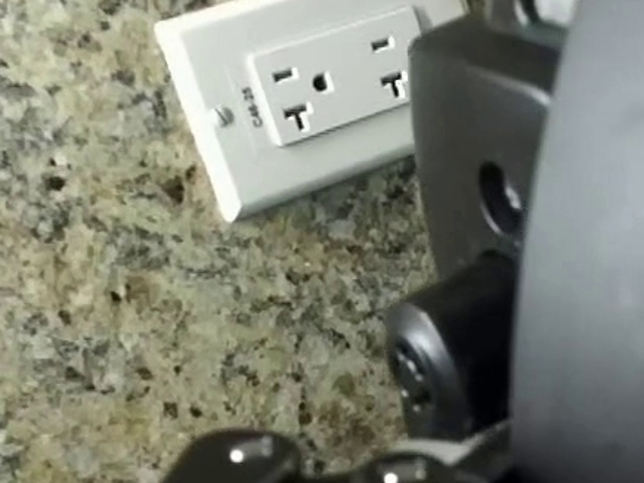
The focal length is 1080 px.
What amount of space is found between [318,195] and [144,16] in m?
0.087

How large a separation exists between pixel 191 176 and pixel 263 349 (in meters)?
0.068

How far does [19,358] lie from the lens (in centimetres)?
37.3

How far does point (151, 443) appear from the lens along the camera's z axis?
0.387 meters

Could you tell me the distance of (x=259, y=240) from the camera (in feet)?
1.317

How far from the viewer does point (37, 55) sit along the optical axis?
376 mm

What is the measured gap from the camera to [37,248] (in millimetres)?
375

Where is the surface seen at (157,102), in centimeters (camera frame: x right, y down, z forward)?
(-5.6, -4.8, 39.0)

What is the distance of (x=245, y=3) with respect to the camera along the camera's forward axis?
39.2 centimetres

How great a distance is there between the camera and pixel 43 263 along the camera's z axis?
1.234 feet

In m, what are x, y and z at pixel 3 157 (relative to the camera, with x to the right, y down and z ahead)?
(-0.104, -0.027, 0.372)

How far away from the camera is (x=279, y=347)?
15.89 inches

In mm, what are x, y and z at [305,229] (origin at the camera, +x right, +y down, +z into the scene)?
(-6, -4, 408)

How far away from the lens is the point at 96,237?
382 millimetres

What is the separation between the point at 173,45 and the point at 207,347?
10.7 cm
